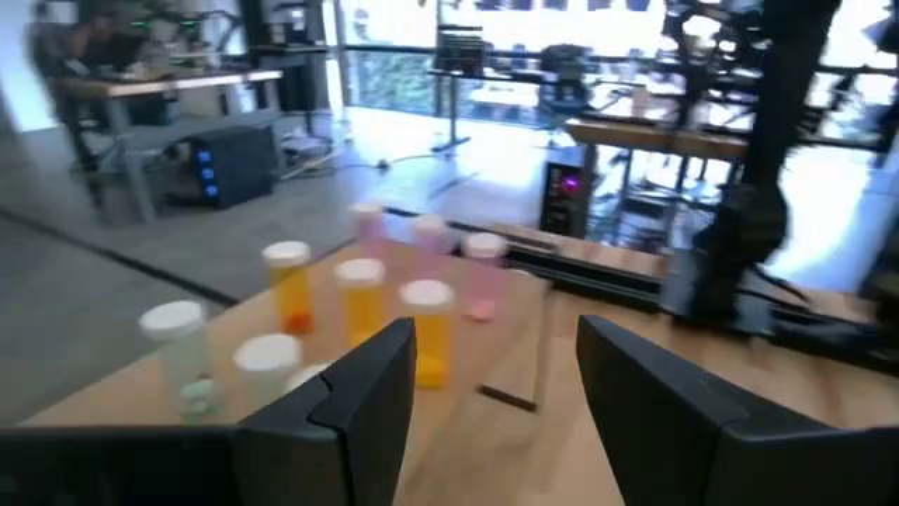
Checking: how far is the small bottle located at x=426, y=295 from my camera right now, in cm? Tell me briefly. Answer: It's about 25.0 cm away.
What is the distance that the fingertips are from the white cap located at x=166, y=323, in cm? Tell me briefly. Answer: Around 18.7 cm to the white cap located at x=166, y=323.
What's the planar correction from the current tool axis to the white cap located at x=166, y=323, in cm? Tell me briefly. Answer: Go 15.1 cm left and 5.0 cm down.
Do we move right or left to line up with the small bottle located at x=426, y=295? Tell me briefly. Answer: Left, that's it.
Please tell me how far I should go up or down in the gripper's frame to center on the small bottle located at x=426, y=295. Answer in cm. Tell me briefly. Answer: It's 5.0 cm down in the gripper's frame.
